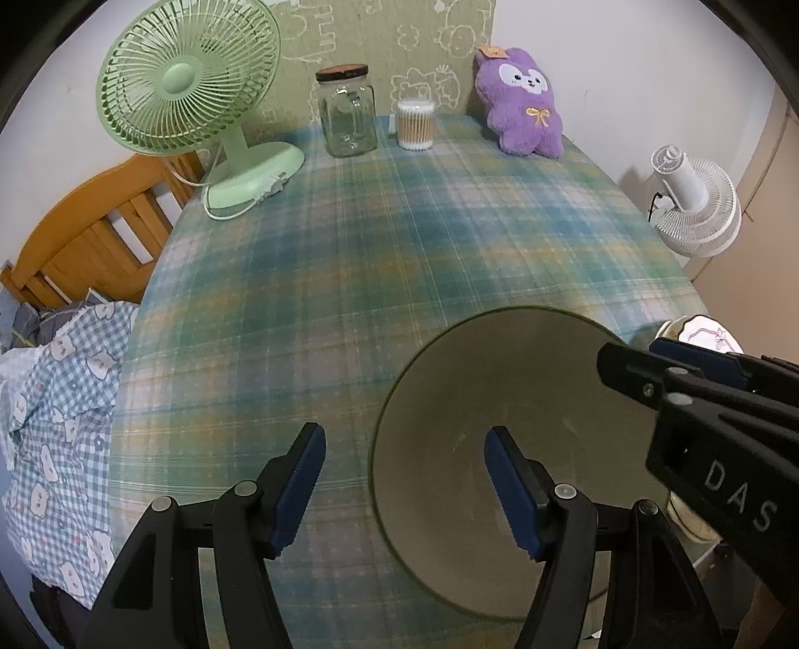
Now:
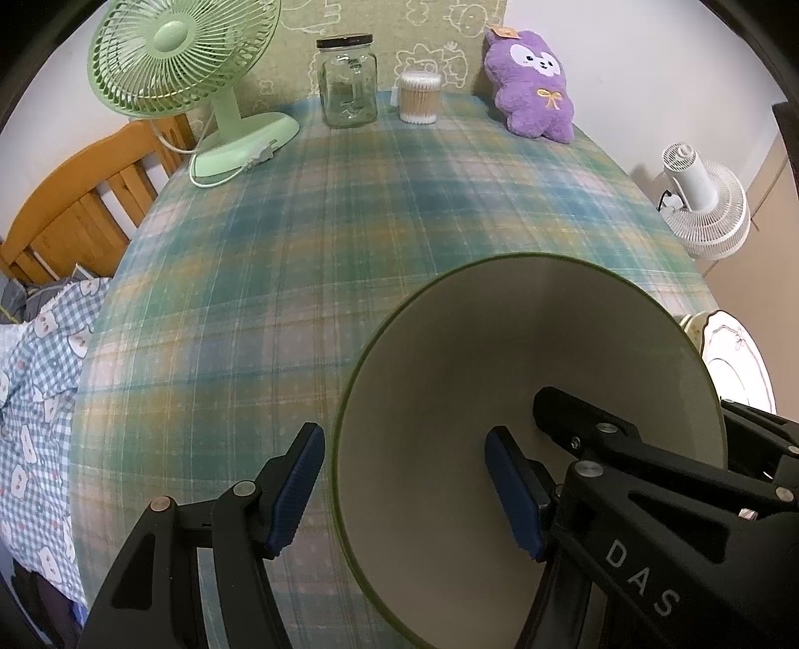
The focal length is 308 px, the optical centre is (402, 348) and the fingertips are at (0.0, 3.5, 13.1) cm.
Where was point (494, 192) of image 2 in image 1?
[488, 218]
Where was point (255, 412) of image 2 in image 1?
[292, 427]
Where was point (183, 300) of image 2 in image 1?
[214, 330]
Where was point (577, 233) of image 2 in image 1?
[565, 252]
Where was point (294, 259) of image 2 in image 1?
[314, 291]
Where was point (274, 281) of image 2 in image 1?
[298, 312]
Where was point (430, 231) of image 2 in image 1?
[432, 261]
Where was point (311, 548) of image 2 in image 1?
[344, 538]
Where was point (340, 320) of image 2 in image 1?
[360, 345]
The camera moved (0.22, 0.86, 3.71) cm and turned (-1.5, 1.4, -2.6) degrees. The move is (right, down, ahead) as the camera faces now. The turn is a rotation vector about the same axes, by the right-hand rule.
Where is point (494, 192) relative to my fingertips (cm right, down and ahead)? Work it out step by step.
Same point in image 1: (488, 218)
Lens distortion: too large to triangulate
Depth by eye ≈ 26.7 cm
Right of the camera ≈ 9.0 cm
Down from the camera ≈ -15.4 cm
From the fingertips = (right, down, depth) − fingertips = (9.0, -15.4, 26.7) − (0.0, 3.5, 13.1) = (9.0, -18.9, 13.6) cm
Between the fingers? no
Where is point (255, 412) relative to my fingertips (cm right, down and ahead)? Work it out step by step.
Same point in image 1: (292, 427)
Lens distortion: too large to triangulate
Depth by eye ≈ 16.7 cm
Right of the camera ≈ -8.9 cm
Down from the camera ≈ 3.9 cm
From the fingertips = (right, down, depth) − fingertips = (-8.9, 3.9, 16.7) − (0.0, 3.5, 13.1) = (-8.9, 0.4, 3.6) cm
Between the fingers? no
